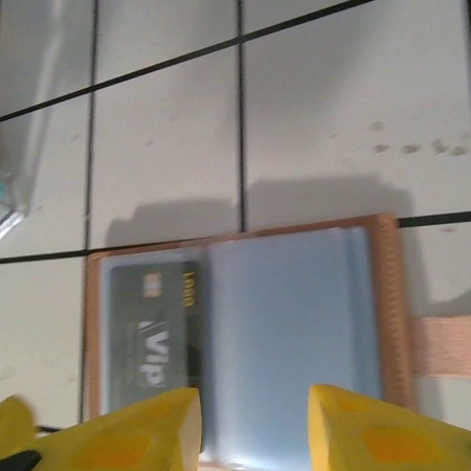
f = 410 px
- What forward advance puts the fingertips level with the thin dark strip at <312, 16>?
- 15 cm
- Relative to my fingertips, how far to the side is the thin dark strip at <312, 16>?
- 3 cm right
